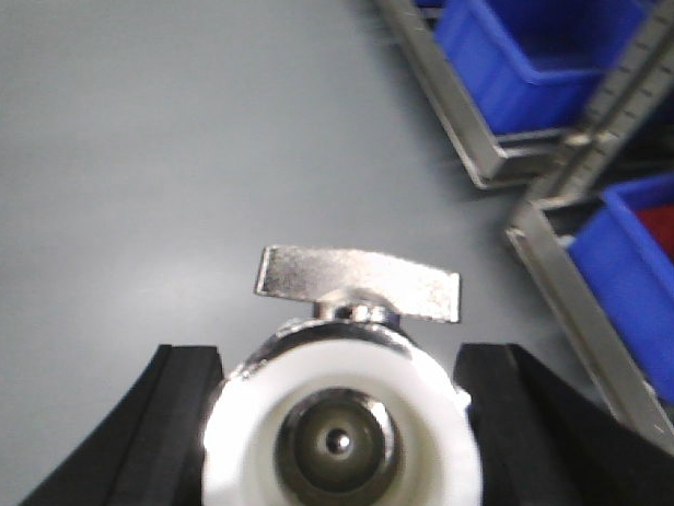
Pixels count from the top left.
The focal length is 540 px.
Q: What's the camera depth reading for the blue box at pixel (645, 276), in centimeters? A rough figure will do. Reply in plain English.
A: The distance between the lens and the blue box at pixel (645, 276) is 94 centimeters.
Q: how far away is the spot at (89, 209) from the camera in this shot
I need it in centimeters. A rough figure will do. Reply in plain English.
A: The camera depth at the spot at (89, 209) is 131 centimeters.
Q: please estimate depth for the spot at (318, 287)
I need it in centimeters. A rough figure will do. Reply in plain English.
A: The estimated depth of the spot at (318, 287) from the camera is 16 centimeters.
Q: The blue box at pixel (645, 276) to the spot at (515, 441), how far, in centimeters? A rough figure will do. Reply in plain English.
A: A string stretched from the blue box at pixel (645, 276) to the spot at (515, 441) would measure 99 centimeters.
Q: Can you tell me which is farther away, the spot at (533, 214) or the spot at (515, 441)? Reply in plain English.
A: From the camera's viewpoint, the farther of the spot at (533, 214) and the spot at (515, 441) is the spot at (533, 214).
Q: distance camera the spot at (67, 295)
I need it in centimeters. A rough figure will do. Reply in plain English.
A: The spot at (67, 295) is at a depth of 120 centimeters.
